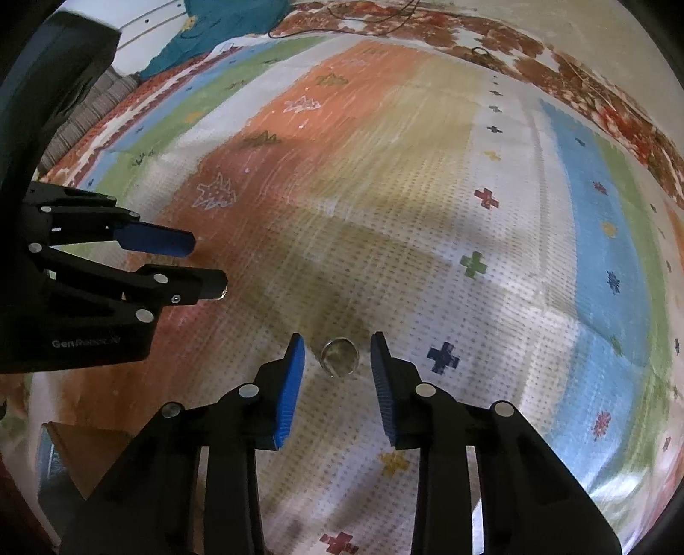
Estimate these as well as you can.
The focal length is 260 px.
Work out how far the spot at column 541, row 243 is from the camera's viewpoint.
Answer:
14.3 cm
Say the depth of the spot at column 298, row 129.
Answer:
20.5 cm
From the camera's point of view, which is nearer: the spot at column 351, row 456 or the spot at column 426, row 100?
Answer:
the spot at column 351, row 456
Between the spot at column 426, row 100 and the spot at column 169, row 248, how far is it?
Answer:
27.5 cm
